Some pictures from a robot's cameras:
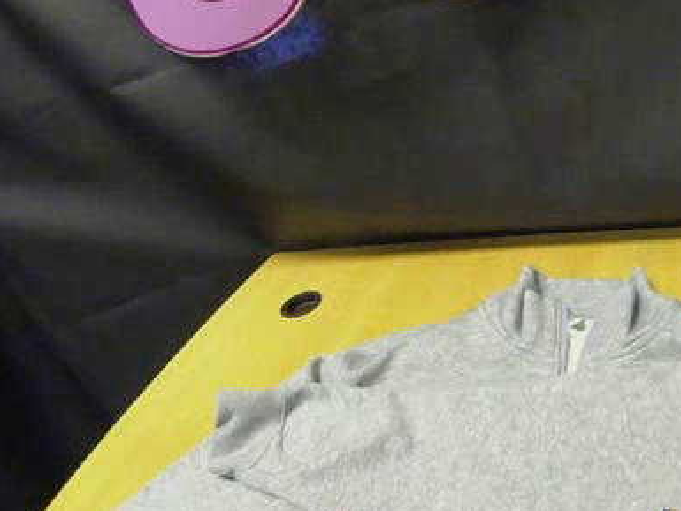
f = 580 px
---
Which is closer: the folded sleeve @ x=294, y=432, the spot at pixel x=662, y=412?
The spot at pixel x=662, y=412 is closer to the camera.

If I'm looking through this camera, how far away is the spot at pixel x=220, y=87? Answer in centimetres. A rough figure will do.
Somewhere near 65 cm.

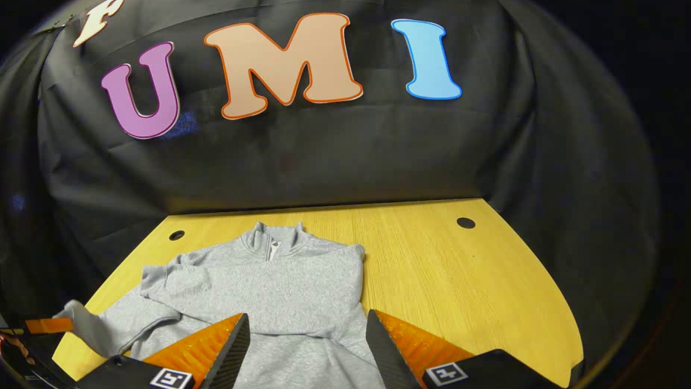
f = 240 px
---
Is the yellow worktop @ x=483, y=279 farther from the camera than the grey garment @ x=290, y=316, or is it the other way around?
Looks like the yellow worktop.

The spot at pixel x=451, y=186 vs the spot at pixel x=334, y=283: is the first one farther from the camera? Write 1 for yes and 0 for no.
1

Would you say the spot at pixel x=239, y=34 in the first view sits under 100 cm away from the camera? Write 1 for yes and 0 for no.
1

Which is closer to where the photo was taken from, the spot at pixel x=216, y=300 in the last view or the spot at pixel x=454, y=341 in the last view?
The closer one is the spot at pixel x=454, y=341 in the last view.

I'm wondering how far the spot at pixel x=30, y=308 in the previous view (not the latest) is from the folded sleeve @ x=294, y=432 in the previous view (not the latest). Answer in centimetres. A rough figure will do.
About 60 cm, straight-line.

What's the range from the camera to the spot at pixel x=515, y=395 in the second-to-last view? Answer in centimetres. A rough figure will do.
About 42 cm.

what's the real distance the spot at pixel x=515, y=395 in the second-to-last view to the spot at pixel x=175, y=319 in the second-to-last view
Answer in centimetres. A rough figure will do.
It comes to 56 cm.

